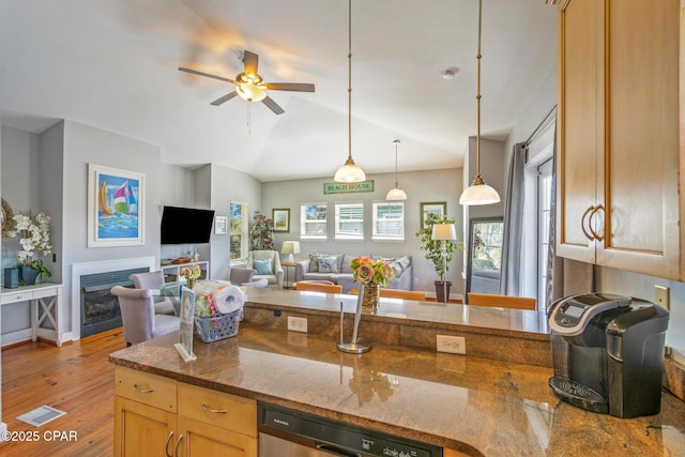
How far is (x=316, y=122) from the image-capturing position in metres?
5.57

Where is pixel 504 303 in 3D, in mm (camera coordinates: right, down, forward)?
(1260, 582, 2410)

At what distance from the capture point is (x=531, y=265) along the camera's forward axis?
3395 millimetres

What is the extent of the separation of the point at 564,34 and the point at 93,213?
5226 millimetres

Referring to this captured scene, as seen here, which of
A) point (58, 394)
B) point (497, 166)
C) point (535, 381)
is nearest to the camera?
point (535, 381)

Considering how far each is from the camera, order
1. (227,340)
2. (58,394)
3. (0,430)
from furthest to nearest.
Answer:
(58,394) > (0,430) > (227,340)

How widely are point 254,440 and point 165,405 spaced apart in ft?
1.51

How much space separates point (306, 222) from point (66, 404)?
571 centimetres

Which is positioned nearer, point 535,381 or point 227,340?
point 535,381

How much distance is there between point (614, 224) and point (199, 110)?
5.18m

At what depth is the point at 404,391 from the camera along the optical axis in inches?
44.8

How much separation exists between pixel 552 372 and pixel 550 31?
209 centimetres

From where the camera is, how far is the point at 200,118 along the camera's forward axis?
490 cm

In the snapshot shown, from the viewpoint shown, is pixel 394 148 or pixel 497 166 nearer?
pixel 497 166

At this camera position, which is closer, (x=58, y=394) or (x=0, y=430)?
(x=0, y=430)

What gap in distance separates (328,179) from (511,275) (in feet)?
17.0

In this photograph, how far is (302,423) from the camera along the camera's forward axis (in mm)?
1073

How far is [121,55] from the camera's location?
3424mm

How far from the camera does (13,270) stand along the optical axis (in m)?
3.66

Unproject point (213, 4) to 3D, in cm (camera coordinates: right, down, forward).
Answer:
(-114, -198, 274)

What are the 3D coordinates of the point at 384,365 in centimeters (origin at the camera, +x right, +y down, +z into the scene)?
(18, 60, 135)

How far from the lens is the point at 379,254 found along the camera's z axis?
7.18m

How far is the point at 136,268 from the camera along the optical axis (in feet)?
15.7
